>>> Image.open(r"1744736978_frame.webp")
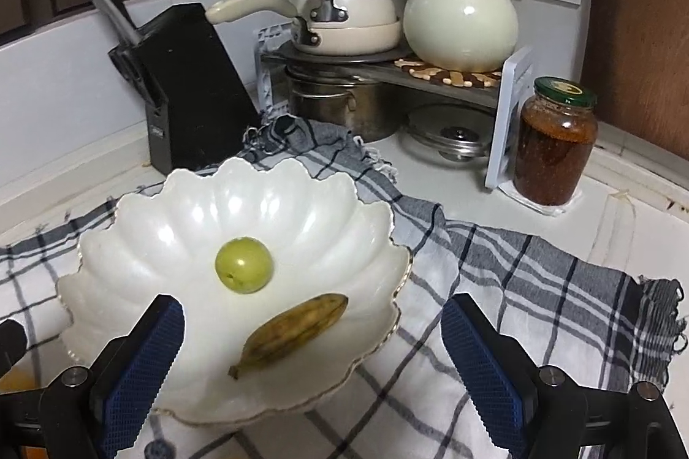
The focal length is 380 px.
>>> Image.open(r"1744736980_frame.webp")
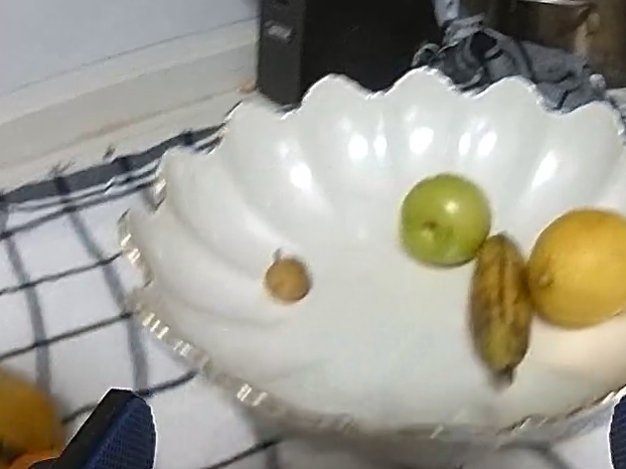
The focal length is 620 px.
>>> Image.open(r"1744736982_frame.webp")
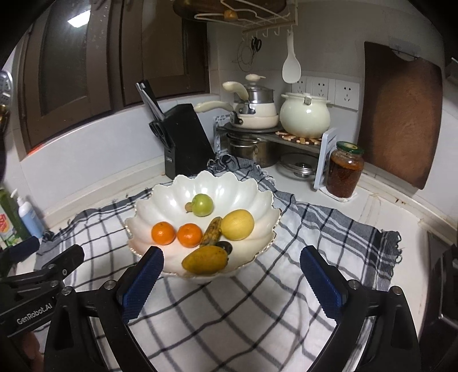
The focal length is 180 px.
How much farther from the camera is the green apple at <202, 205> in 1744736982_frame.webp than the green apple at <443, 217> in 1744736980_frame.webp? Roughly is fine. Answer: 5 centimetres
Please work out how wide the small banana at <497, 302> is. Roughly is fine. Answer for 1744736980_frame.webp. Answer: Roughly 3 centimetres
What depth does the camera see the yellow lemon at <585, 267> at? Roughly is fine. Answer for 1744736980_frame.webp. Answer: Roughly 26 centimetres
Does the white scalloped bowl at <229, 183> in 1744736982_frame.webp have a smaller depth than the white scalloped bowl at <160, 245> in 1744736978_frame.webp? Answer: Nope
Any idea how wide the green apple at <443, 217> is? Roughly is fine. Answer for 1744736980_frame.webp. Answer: Roughly 5 centimetres
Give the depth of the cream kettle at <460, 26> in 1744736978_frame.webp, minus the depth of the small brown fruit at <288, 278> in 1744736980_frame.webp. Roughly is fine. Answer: 9 centimetres
